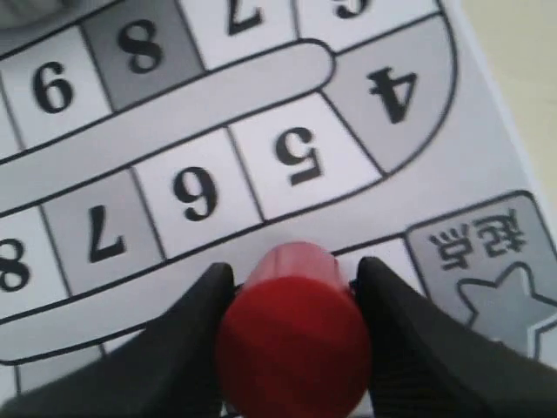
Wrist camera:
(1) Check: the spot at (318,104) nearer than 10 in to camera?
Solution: yes
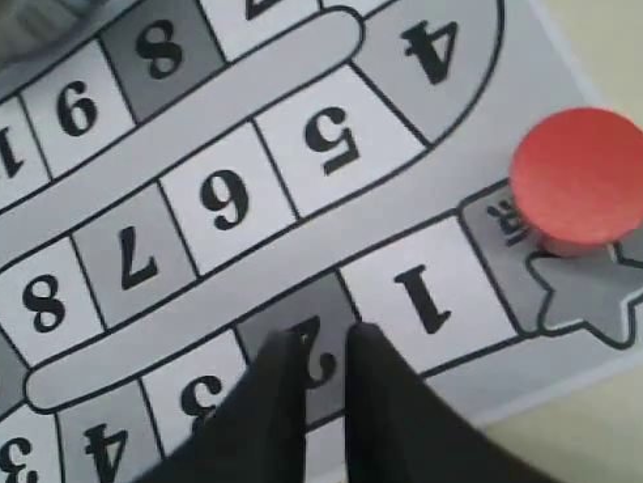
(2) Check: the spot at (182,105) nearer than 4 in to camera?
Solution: no
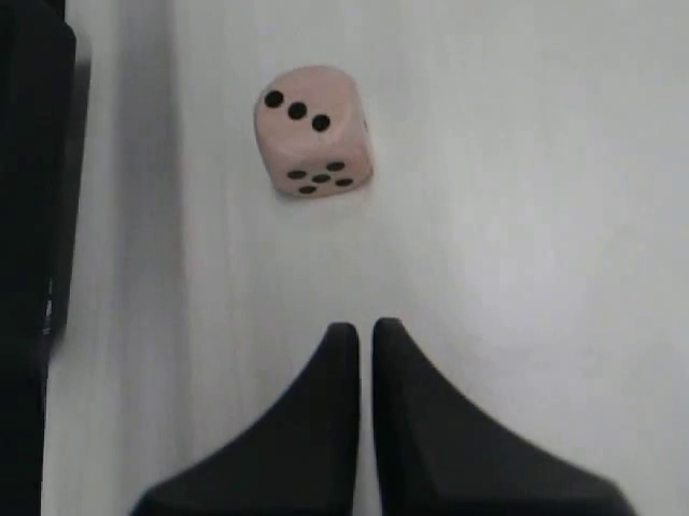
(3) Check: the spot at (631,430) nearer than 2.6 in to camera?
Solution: no
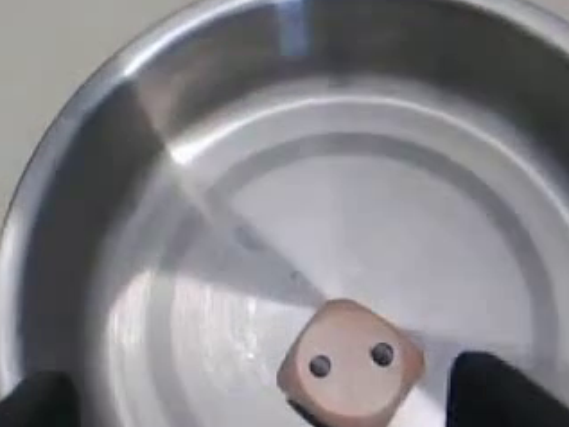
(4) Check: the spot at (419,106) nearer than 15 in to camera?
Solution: yes
